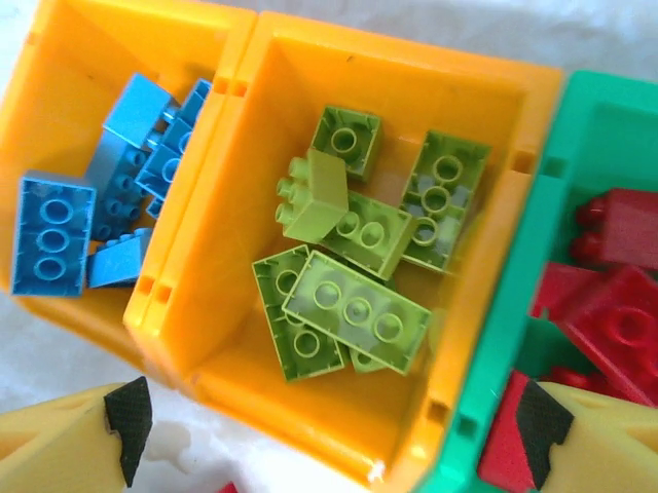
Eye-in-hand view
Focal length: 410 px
- The green bin at (607,123) sideways from the fingers: how far? Answer in inches.
= 3.8 right
- How much further along its pointing direction must the tool tip go to reach the level of the green bin at (607,123)? Answer in inches. Leave out the unit.
= 3.0
- Up or down, in the image from the gripper's camera, to point the fingers at the green bin at (607,123)?
= up
